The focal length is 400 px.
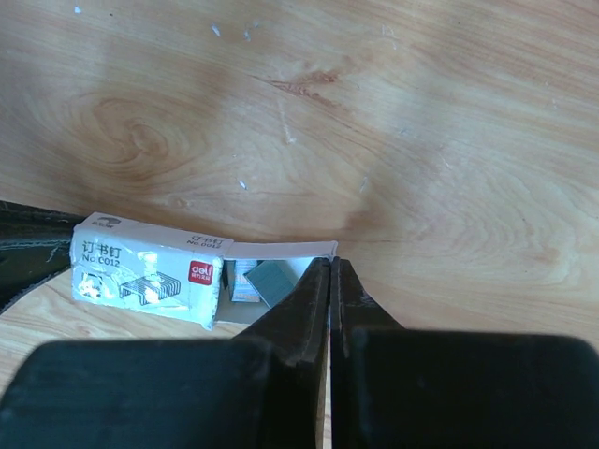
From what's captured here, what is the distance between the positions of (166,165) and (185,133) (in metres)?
0.01

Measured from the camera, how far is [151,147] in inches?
6.10

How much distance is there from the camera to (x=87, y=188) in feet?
0.54

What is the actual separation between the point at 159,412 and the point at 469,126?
137 mm

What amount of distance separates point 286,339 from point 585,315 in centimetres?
14.0

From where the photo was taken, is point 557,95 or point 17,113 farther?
point 17,113

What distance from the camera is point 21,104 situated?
0.16m

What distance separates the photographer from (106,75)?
0.489 feet

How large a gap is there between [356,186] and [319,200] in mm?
15

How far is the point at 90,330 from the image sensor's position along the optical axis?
18.3 cm

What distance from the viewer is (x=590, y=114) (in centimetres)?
13.1

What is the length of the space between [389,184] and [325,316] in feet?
0.23

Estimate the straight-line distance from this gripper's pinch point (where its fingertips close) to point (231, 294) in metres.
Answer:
0.03

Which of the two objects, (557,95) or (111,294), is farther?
(111,294)

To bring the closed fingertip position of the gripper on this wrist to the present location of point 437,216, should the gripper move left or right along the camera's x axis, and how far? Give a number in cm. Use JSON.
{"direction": "right", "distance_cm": 4.7}

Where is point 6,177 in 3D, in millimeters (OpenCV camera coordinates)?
(-116, -19, 166)

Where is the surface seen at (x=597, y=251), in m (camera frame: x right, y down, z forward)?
(0.114, 0.010, 0.144)

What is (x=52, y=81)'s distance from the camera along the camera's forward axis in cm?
15.2

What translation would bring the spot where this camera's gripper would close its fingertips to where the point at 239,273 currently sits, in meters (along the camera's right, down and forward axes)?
(-0.028, 0.001, 0.003)

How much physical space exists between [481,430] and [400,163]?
0.408ft

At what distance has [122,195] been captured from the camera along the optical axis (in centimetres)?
16.2

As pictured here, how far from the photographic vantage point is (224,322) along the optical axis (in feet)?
0.51

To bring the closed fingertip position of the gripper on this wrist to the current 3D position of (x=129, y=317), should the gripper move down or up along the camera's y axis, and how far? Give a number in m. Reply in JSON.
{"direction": "down", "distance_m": 0.023}

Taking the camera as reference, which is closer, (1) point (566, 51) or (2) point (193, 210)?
(1) point (566, 51)

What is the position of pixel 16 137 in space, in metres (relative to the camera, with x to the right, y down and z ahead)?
(-0.108, -0.034, 0.161)
